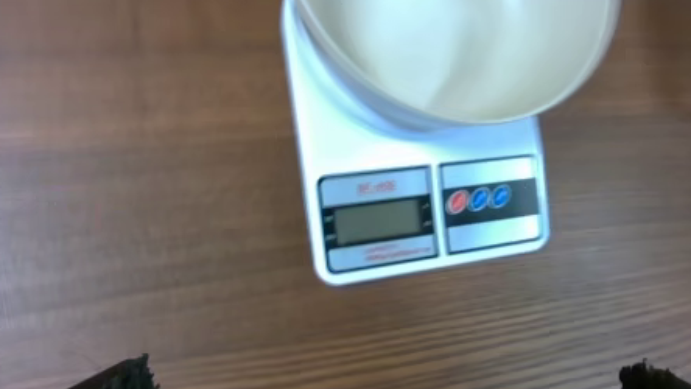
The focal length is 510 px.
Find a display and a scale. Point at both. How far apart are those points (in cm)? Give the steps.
Display: pixel (366, 223), depth ≈ 28.9 cm
Scale: pixel (425, 199), depth ≈ 30.0 cm
Offset across the image ≈ 3.7 cm
Depth offset = 30.0 - 28.9 = 1.1 cm
Distance = √(offset across the image² + depth offset²) = √(3.7² + 1.1²) = 3.9 cm
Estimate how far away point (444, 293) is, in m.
0.32
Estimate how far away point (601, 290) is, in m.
0.36
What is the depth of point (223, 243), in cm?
28.4
